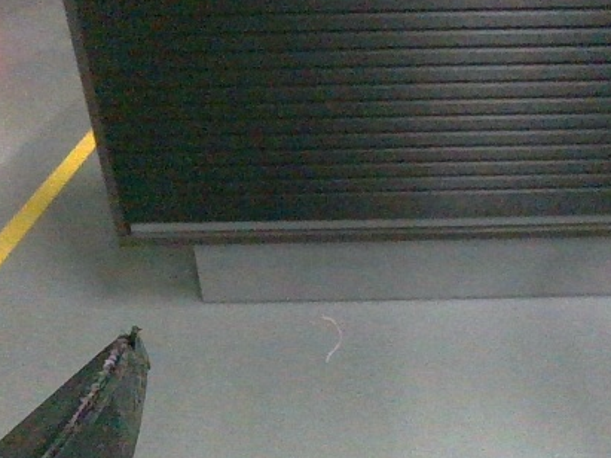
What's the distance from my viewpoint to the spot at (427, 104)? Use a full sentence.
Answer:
Looking through the camera, the spot at (427, 104) is about 77.5 centimeters away.
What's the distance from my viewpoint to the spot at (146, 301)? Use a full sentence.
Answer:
Looking through the camera, the spot at (146, 301) is about 101.1 centimeters away.
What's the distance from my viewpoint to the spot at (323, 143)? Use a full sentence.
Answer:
Looking through the camera, the spot at (323, 143) is about 80.1 centimeters away.
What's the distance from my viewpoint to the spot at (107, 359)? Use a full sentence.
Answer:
Looking through the camera, the spot at (107, 359) is about 9.1 centimeters away.
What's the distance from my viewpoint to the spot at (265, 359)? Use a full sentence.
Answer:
Looking through the camera, the spot at (265, 359) is about 88.7 centimeters away.
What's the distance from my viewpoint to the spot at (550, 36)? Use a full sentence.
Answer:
Looking through the camera, the spot at (550, 36) is about 73.0 centimeters away.
